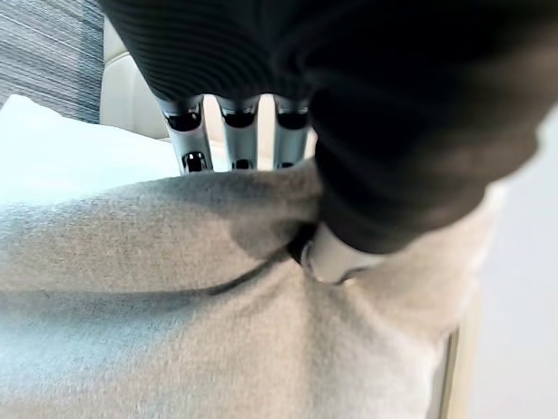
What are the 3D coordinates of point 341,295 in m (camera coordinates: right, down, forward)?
(0.025, 0.035, 0.112)

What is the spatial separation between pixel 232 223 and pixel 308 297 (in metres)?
0.043

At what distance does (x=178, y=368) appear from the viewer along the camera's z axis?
0.088m

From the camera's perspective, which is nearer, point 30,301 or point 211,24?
point 211,24

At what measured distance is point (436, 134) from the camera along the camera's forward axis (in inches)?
2.01

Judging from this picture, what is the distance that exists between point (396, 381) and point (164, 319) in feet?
0.308

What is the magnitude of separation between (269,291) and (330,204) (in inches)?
1.69

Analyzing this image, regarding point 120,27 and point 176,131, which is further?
point 176,131

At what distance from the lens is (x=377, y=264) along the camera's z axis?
0.369ft

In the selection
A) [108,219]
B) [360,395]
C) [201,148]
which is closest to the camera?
[108,219]

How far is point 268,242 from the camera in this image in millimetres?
103

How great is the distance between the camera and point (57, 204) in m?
0.084

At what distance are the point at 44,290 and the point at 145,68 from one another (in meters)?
0.076

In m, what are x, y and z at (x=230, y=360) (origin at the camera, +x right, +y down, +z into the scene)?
(-0.016, 0.051, 0.093)

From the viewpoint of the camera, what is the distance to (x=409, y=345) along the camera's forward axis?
117 mm

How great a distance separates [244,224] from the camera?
3.80 inches

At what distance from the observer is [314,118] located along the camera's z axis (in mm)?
66

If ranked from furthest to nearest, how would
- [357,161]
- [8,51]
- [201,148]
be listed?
[8,51] > [201,148] > [357,161]

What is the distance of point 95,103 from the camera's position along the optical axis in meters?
0.680

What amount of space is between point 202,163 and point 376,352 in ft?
0.377

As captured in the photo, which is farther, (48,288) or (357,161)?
(48,288)

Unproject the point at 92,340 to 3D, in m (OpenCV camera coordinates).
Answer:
(-0.061, 0.043, 0.091)
